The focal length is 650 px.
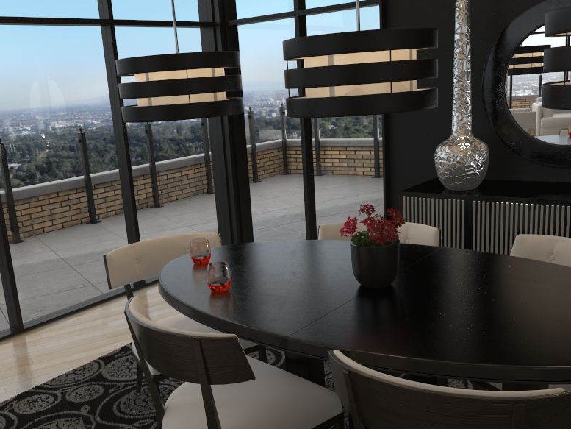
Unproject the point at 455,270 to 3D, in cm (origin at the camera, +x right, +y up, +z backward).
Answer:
(67, -22, -259)

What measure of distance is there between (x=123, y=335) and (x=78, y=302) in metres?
0.75

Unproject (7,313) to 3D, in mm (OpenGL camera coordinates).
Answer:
(-1876, -664, -4274)

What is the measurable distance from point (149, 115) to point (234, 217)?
10.8 feet

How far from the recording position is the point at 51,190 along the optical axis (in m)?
4.49

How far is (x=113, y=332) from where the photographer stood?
4231mm

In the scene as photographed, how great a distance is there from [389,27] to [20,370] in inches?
135

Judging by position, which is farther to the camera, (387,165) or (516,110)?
(387,165)

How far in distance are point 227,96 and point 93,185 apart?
5.06 ft

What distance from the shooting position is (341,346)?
6.32ft

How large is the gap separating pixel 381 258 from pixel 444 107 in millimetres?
2635

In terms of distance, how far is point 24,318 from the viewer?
4378 mm

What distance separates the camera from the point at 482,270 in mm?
2573

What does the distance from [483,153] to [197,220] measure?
8.37 feet

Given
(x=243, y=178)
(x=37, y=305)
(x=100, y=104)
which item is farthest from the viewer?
(x=243, y=178)

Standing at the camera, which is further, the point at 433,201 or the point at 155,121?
the point at 433,201

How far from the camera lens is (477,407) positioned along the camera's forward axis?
5.02 feet

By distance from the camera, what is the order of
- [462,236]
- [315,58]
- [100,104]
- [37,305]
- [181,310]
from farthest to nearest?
[100,104] → [37,305] → [462,236] → [181,310] → [315,58]

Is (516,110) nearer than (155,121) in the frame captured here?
No

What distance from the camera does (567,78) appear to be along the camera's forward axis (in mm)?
4197

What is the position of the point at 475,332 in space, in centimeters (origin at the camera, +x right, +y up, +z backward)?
(57, -36, -197)

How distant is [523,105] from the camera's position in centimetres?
438

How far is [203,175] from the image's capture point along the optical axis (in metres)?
5.71
